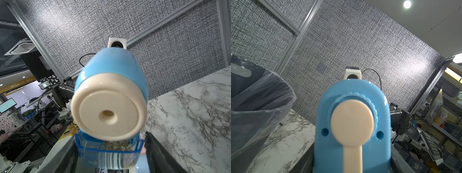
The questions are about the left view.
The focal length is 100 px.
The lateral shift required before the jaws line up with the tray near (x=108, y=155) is 0.4 cm to the left.
